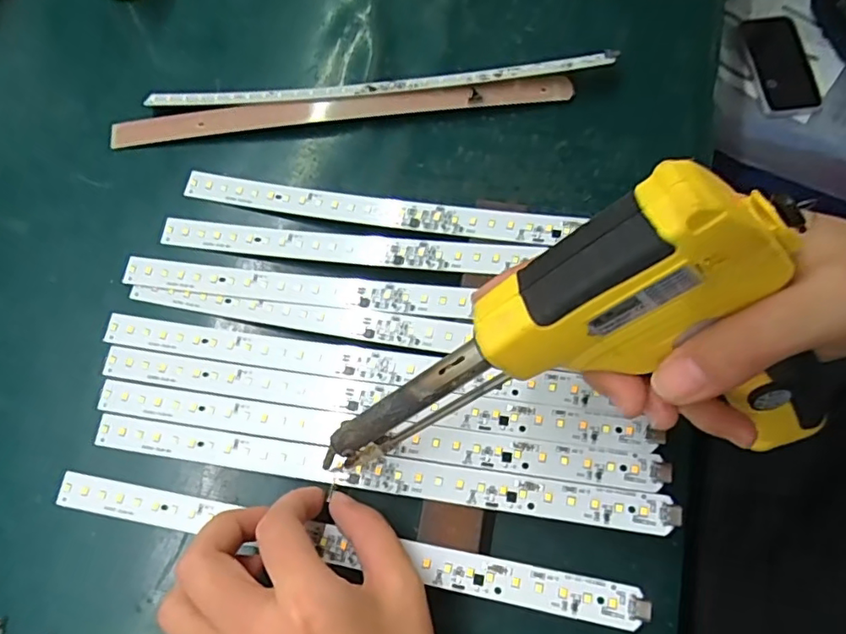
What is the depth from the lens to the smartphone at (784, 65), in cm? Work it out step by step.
Edges: (762, 18), (797, 113)
Actual size across the line of sight ≈ 13.2 cm
Size in the image = √((797 - 762)² + (113 - 18)²) = 101 px
Focal length ≈ 560 px
Depth = focal length · actual size / size in the image = 560 · 13.2 / 101 = 73.2 cm
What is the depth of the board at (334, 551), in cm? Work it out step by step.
Edges: (59, 485), (649, 613)
Actual size across the line of sight ≈ 28.6 cm
Size in the image = √((649 - 59)² + (613 - 485)²) = 604 px
Depth = focal length · actual size / size in the image = 560 · 28.6 / 604 = 26.5 cm
